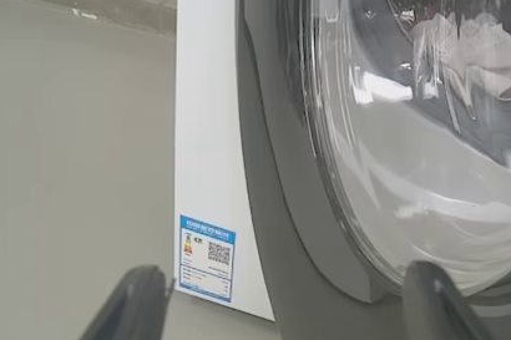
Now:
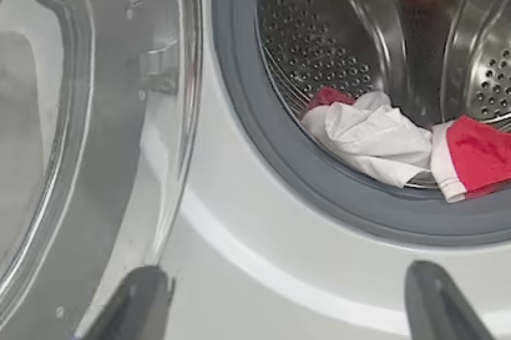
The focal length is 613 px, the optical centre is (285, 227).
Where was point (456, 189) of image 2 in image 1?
out of view
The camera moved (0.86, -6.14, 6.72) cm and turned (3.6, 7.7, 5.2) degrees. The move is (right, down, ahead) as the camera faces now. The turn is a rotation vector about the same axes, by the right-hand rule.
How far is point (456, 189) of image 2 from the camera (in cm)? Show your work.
In image 1: out of view, so can't triangulate
Estimated depth: about 53.0 cm
